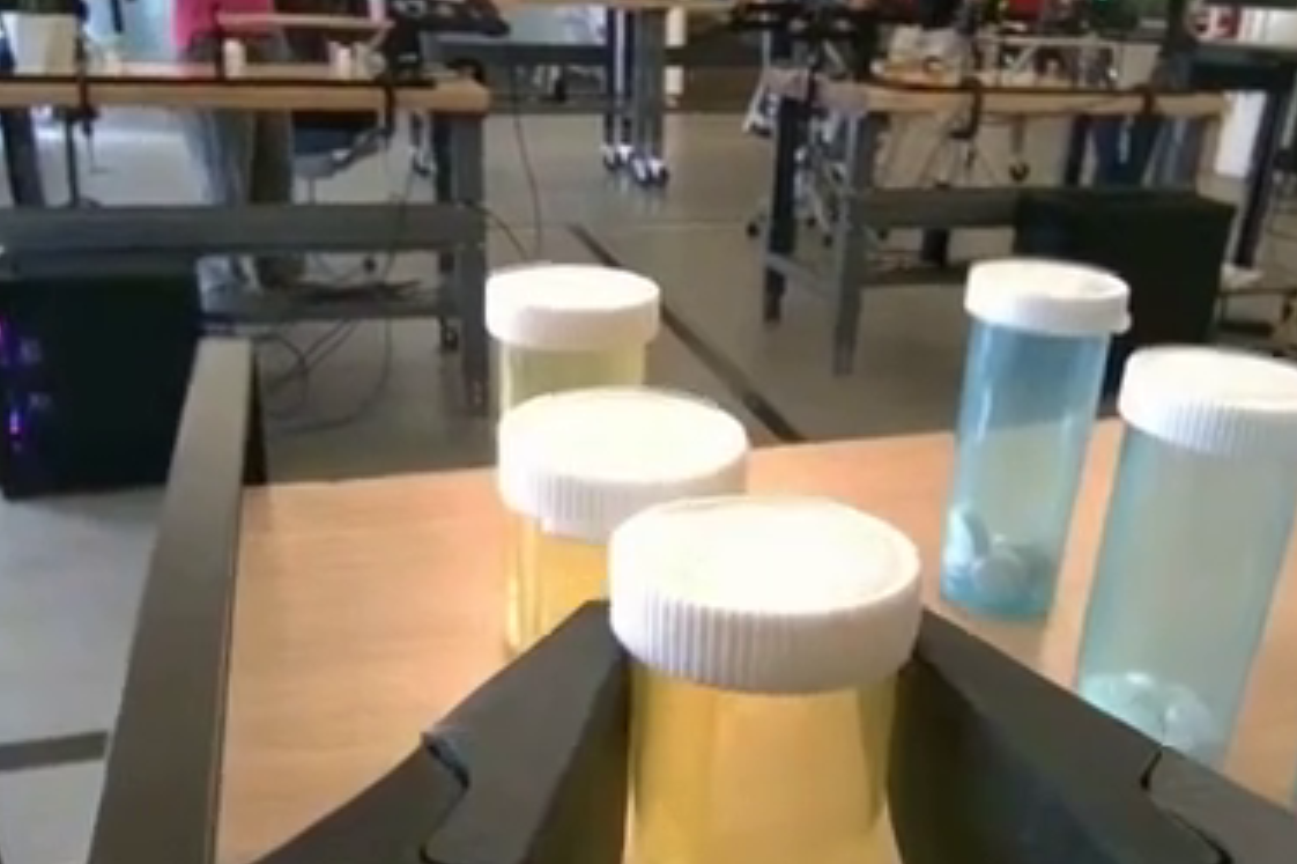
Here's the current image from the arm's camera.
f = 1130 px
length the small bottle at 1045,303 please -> It's 2.6 in long.
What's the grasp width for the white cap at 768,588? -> About 1.0 in across.
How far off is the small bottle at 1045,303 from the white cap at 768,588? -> Around 4.7 in, point to point.
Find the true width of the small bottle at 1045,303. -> About 0.9 in, judging by the image.
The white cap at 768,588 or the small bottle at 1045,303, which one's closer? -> I'd say the white cap.
